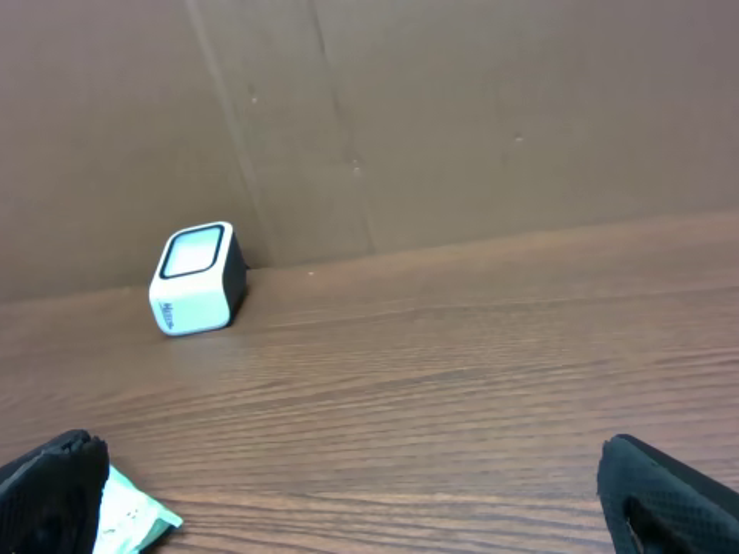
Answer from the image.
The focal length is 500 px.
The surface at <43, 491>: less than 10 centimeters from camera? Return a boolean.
True

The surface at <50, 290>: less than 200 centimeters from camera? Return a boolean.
True

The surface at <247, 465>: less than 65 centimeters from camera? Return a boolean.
True

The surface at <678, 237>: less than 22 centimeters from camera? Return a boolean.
False

